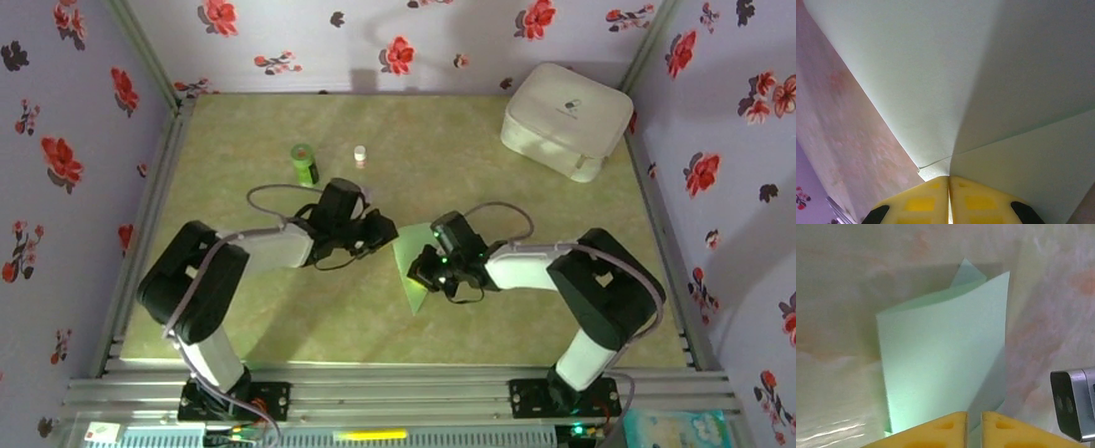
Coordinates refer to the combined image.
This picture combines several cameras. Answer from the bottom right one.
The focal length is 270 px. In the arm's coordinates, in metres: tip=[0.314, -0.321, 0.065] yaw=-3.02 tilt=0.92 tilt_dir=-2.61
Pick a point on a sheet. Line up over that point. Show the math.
Sheet: pixel (944, 357)
Spot straight below the gripper: (891, 372)
Error right in the picture ≈ 0.032 m
Error up in the picture ≈ 0.000 m
Picture right, in the arm's axes = (cos(yaw), sin(yaw)) = (cos(-3.02), sin(-3.02)) = (-0.993, -0.121)
Picture up, in the arm's axes = (-sin(yaw), cos(yaw)) = (0.121, -0.993)
Move = error right × picture right + error up × picture up = 0.032 × (-0.993, -0.121) + 0.000 × (0.121, -0.993) = (-0.032, -0.004) m
Goal = tip + move = (0.314, -0.321) + (-0.032, -0.004) = (0.282, -0.325) m
Length of the move = √((-0.032)² + (-0.004)²) = 0.032 m
Already lined up (within 0.02 m)? 0.032 ≥ 0.02, so no
